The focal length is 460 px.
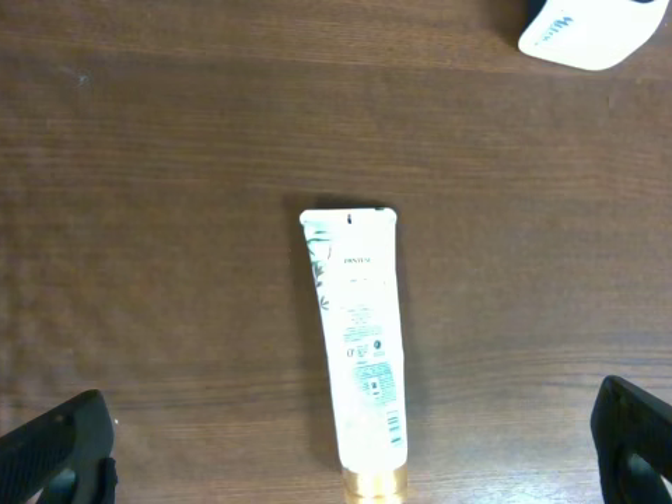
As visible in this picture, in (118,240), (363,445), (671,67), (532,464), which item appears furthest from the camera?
(671,67)

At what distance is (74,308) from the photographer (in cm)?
33.4

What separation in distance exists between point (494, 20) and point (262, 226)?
26.1 centimetres

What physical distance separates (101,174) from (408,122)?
0.24m

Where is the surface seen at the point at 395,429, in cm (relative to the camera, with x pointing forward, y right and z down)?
(31.9, 4.2, 12.5)

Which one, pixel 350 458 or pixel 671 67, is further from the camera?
pixel 671 67

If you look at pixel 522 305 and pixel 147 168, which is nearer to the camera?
pixel 147 168

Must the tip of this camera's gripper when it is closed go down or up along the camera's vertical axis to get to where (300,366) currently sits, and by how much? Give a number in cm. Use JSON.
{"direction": "down", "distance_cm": 5.5}

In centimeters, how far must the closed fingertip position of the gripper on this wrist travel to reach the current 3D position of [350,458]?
24.8

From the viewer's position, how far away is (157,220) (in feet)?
1.12

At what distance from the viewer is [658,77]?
0.40 metres

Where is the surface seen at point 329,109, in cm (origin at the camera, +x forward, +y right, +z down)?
(36.1, -0.5, -11.3)

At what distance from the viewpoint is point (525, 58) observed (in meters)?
0.38

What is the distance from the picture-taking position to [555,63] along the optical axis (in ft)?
1.27

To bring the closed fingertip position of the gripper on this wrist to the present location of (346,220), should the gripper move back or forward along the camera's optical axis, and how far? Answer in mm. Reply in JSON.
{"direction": "forward", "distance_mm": 249}

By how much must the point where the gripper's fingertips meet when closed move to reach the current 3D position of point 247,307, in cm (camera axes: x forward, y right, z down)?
(25.4, -6.8, 0.8)

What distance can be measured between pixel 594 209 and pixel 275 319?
0.29 m

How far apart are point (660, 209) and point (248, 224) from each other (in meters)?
0.36

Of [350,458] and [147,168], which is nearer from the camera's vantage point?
[350,458]

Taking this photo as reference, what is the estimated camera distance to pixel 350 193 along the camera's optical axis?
1.187 feet

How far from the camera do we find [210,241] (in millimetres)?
348

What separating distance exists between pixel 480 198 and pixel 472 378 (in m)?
0.15

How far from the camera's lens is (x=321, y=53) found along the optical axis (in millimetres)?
362

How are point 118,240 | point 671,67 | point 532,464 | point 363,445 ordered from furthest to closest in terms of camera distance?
point 671,67 > point 532,464 > point 118,240 > point 363,445

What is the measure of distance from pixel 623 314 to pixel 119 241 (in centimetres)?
41.8

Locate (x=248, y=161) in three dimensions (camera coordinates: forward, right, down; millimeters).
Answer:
(353, -68, -70)

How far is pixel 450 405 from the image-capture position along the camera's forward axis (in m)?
0.37
